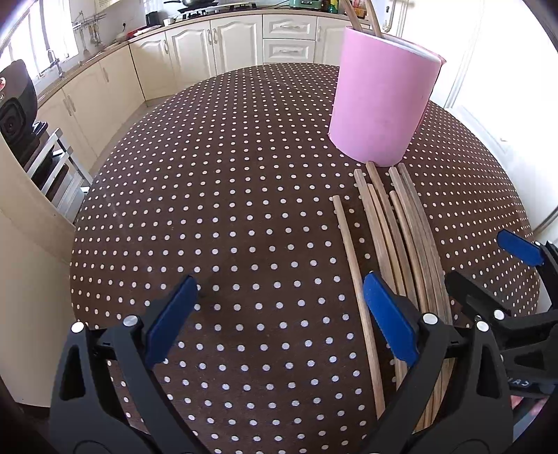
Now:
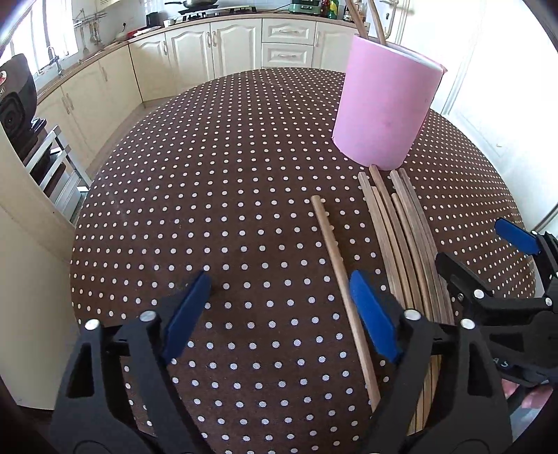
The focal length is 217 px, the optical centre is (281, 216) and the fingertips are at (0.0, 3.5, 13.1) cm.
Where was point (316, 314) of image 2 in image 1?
[305, 318]
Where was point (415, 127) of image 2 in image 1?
[412, 123]
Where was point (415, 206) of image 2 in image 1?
[415, 204]
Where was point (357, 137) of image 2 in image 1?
[353, 133]
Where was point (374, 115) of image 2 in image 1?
[370, 110]
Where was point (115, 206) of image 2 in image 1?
[112, 208]
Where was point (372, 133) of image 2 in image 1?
[369, 129]
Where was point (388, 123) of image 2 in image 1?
[385, 119]
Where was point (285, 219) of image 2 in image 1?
[277, 220]
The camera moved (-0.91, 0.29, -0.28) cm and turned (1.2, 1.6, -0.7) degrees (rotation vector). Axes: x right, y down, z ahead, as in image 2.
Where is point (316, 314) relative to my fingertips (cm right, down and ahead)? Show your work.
In image 1: (305, 318)
Lens distortion: small
With the camera's turn undone = (305, 318) rotated by (-1.2, -1.6, 0.7) degrees = (298, 324)
Disparity in x = 298 - 316 = -18 px
Pixels from centre = 298 - 281 = 17 px
Depth = (focal length * move right - pixels from centre * move ahead) / disparity = (217 * (-0.91) - 17 * (-0.28)) / (-18) = (-197.47 - (-4.76)) / (-18) = -192.71 / (-18) = 10.7 cm
Right of the camera ~ 1.9 cm
Down from the camera ~ 5.3 cm
From the fingertips = (right, down, depth) - fingertips = (1.9, 5.3, 10.7) - (0.0, 3.5, 13.1) = (1.9, 1.8, -2.4) cm
Between the fingers? maybe
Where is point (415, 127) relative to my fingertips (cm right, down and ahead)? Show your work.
In image 1: (412, 123)
Lens distortion: too large to triangulate
Depth by eye ~ 14.4 cm
Right of the camera ~ 11.2 cm
Down from the camera ~ -7.5 cm
From the fingertips = (right, down, depth) - fingertips = (11.2, -7.5, 14.4) - (0.0, 3.5, 13.1) = (11.2, -11.0, 1.3) cm
Between the fingers? no
